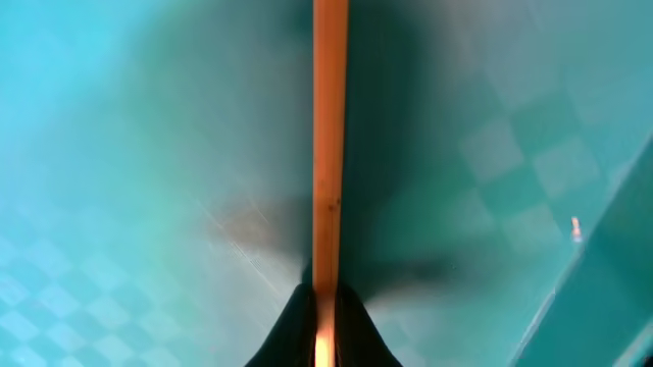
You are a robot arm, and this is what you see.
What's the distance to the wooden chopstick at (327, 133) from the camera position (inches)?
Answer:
3.0 inches or so.
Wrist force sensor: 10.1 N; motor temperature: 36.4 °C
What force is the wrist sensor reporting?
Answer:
The wrist sensor is reporting a force of 10.1 N.
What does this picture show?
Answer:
It shows a slim orange-brown stick between dark gripper tips, in front of a teal surface with a checkered pattern.
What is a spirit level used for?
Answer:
A spirit level is used to check whether a surface is perfectly horizontal or vertical.
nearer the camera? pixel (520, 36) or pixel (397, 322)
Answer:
Pixel (520, 36), I think.
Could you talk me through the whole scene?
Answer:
A long, thin orange-brown stick runs from the top of the view down to dark gripper tips at the bottom. Behind it is a blurry teal surface with patches of a checkered pattern and some soft shadows. A straight edge crosses the lower right corner, with a tiny pale and reddish speck near it.
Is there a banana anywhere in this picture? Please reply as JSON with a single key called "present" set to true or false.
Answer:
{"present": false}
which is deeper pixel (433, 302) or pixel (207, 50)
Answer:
Pixel (433, 302) is the farther one.
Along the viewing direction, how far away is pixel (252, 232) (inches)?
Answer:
I'd say 3.7 inches.
